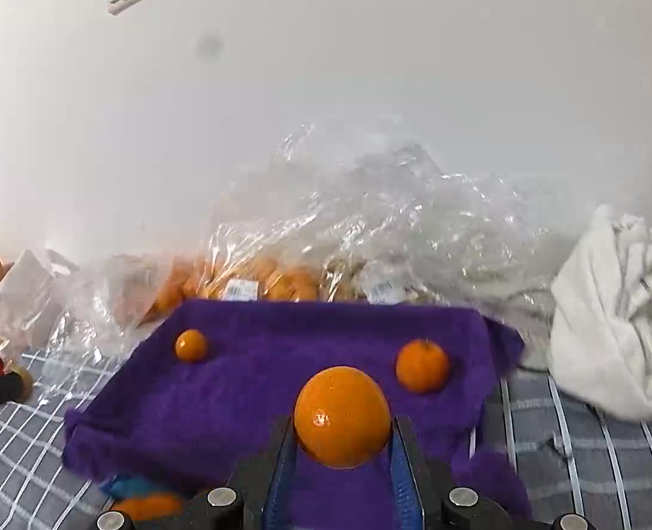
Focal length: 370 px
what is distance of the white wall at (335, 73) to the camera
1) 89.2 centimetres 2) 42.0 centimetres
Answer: 2) 42.0 centimetres
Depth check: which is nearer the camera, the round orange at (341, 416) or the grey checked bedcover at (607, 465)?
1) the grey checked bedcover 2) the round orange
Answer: 2) the round orange
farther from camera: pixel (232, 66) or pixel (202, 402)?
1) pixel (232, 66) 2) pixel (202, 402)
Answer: 1) pixel (232, 66)
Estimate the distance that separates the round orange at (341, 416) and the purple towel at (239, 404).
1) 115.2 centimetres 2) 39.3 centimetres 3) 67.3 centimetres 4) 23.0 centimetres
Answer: 4) 23.0 centimetres
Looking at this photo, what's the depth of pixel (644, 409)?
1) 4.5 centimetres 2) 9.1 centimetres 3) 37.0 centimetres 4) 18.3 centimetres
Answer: 4) 18.3 centimetres
